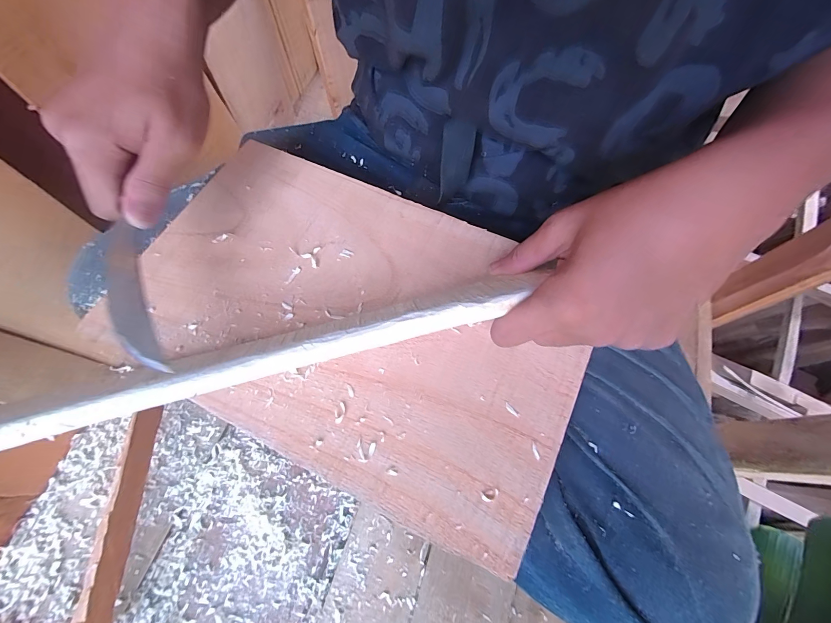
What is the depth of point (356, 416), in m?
0.244
